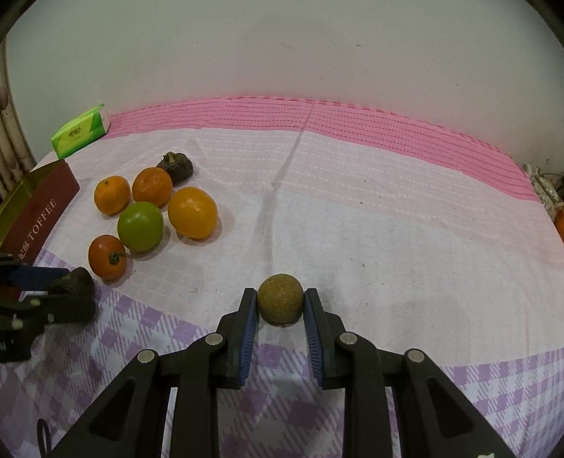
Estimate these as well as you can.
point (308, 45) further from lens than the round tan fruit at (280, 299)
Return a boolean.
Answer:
True
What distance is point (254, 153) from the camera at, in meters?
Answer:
0.233 meters.
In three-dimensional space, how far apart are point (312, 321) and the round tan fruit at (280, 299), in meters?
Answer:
0.021 meters.
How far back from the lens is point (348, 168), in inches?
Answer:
8.5 inches.
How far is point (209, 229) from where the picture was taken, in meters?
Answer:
0.148 meters.
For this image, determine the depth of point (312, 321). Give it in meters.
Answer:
0.093 meters.
